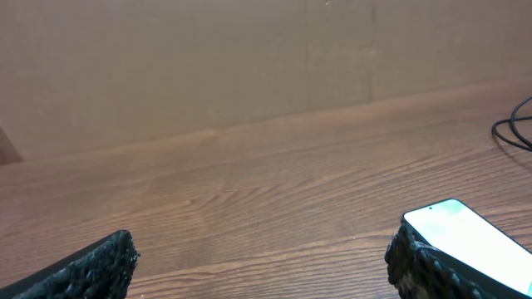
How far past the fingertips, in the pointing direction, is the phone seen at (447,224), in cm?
15.3cm

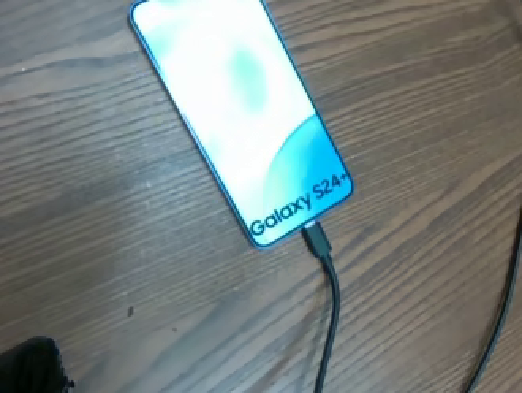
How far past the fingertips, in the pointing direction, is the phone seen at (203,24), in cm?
23.3cm

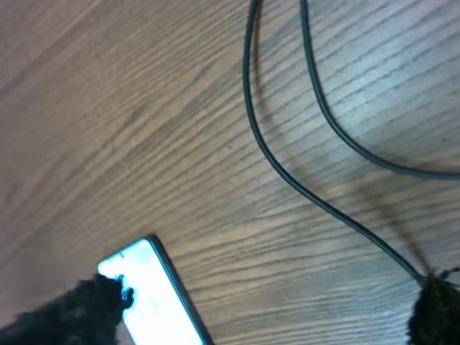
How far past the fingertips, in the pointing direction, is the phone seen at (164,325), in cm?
12.3cm

